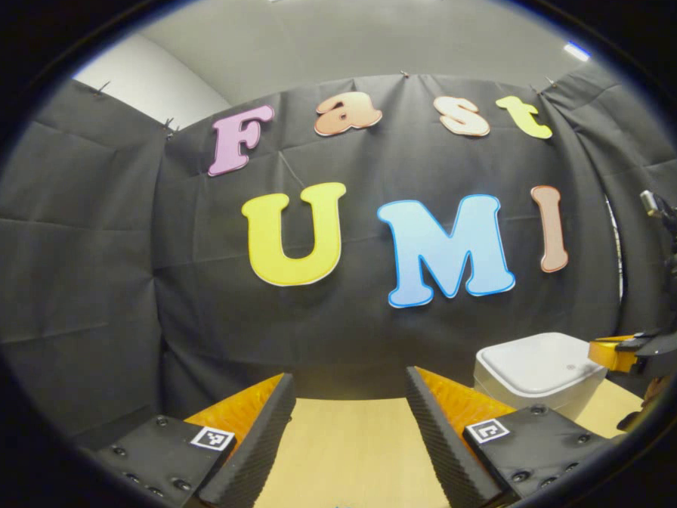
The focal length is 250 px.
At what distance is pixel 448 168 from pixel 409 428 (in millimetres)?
871

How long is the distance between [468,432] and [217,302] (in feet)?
2.71

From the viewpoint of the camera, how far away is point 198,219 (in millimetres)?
793

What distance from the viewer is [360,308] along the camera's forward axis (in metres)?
0.66

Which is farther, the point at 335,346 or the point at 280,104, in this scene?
the point at 280,104

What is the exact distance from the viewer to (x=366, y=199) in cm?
70.4

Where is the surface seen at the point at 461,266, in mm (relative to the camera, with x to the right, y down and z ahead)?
(339, 36, 607)

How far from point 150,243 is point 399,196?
999mm

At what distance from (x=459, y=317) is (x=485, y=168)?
0.54 meters

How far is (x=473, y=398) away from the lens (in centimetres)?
8.8

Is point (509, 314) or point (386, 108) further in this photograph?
point (386, 108)

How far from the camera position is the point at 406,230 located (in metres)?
0.65

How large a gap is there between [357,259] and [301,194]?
29.2cm

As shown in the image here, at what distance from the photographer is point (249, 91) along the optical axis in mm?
1707

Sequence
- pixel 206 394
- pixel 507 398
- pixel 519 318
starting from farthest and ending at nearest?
pixel 206 394, pixel 519 318, pixel 507 398

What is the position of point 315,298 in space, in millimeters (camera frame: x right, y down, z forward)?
(-68, 146, 693)

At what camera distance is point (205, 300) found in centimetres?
74.2

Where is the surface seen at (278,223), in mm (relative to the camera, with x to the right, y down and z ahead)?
(-187, -109, 732)

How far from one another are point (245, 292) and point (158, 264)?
444 millimetres

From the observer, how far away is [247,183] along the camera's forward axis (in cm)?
79.2

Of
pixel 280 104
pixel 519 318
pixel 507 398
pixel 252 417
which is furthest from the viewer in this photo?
pixel 280 104

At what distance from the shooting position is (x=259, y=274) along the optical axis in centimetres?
71.3

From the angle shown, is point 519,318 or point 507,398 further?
point 519,318
